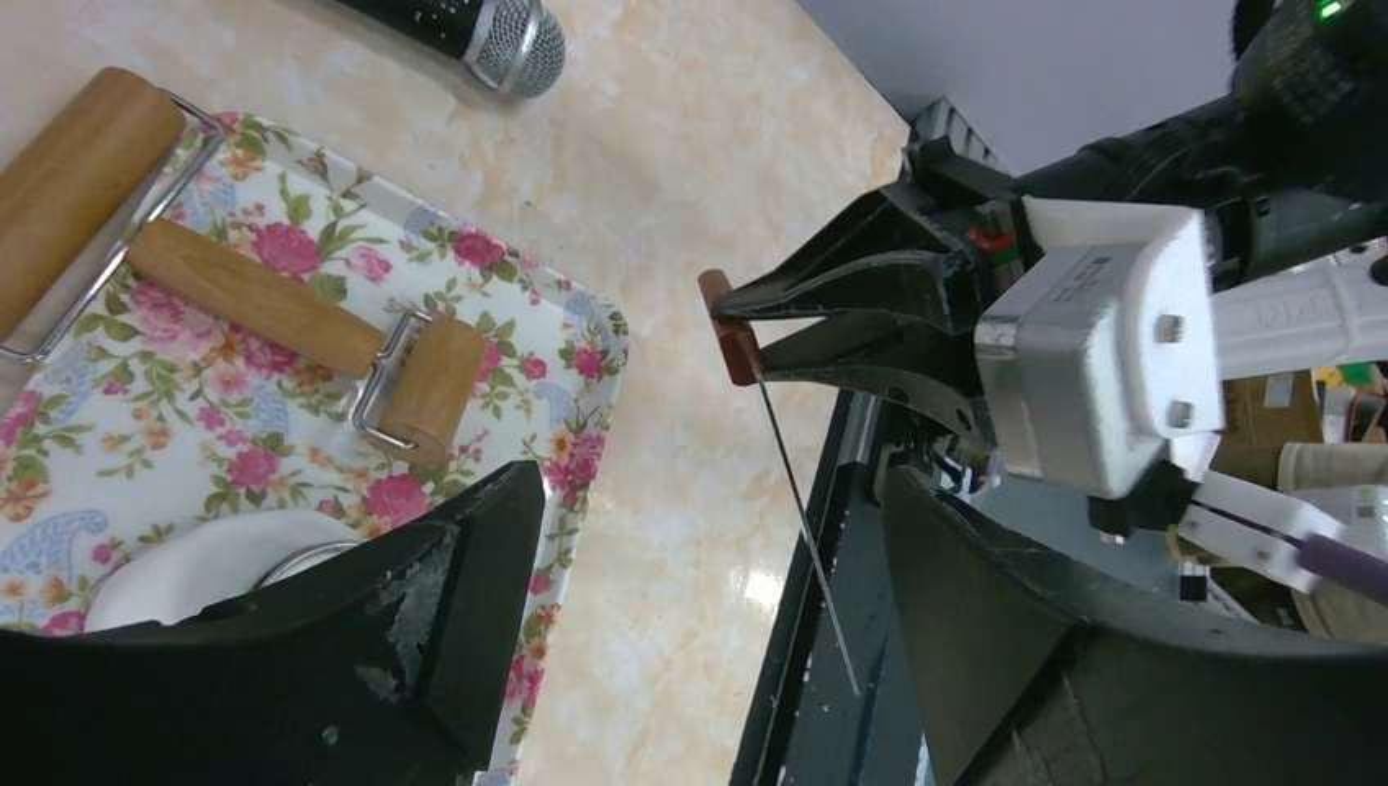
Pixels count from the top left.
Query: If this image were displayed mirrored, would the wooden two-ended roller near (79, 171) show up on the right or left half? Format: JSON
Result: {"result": "right"}
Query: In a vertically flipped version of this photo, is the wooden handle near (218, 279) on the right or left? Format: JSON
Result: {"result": "left"}
